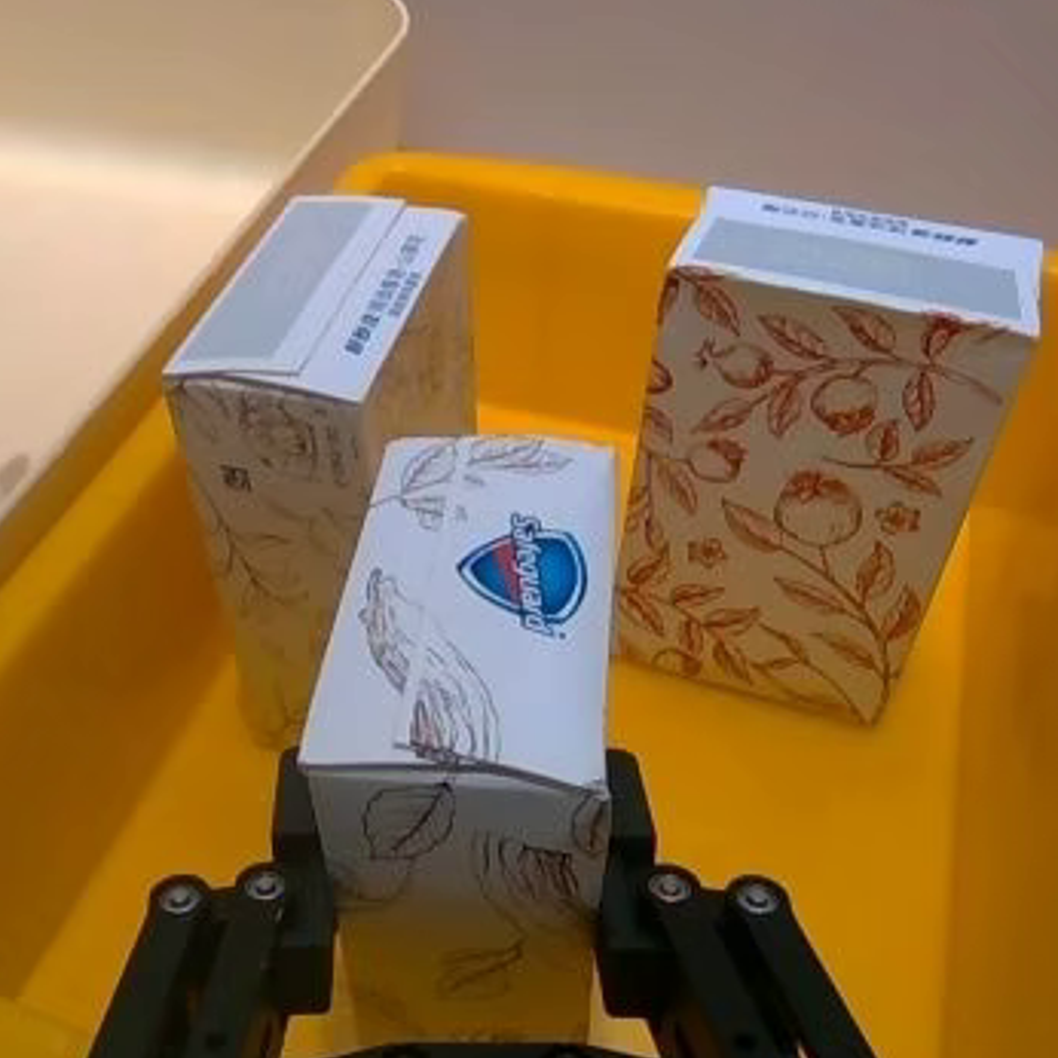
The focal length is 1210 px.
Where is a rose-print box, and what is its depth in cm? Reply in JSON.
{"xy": [842, 350], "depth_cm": 20.8}
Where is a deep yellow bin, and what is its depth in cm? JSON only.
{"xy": [970, 860], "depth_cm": 22.4}
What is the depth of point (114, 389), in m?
0.231
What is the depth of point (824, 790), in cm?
25.1
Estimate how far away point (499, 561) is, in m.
0.156
